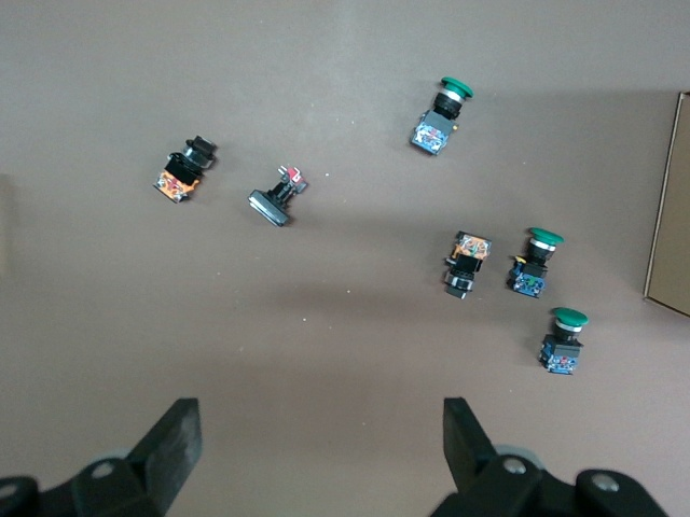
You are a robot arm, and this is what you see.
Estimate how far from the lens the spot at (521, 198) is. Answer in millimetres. Roughly 495 millimetres
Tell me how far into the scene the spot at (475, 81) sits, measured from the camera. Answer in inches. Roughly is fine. Roughly 18 inches
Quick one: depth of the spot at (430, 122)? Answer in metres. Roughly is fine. Roughly 0.45 metres
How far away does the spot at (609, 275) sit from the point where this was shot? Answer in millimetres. Roughly 515 millimetres
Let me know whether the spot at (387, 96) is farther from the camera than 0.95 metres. No
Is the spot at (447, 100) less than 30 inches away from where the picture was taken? Yes
